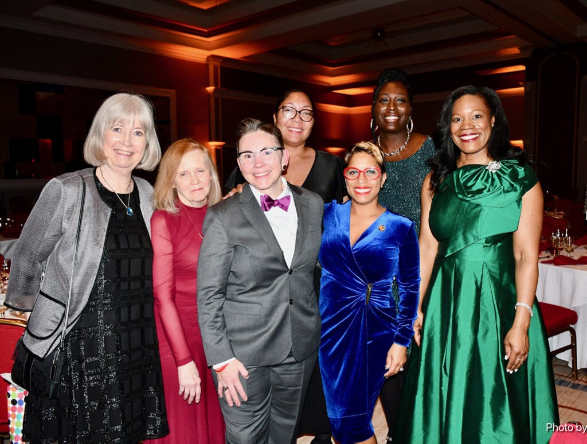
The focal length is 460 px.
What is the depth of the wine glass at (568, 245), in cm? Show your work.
Opposite edges: (569, 235), (568, 255)
Actual size ≈ 17.9 cm
Apparent size = √((569 − 568)² + (255 − 235)²) = 20 px
Distance = focal length × actual size ÷ apparent size = 460 × 17.9 ÷ 20 = 411.7 cm
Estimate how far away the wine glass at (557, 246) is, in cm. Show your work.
Opposite edges: (556, 235), (556, 255)
Actual size ≈ 18.5 cm
Apparent size = 255 − 235 = 20 px
Distance = focal length × actual size ÷ apparent size = 460 × 18.5 ÷ 20 = 425.5 cm
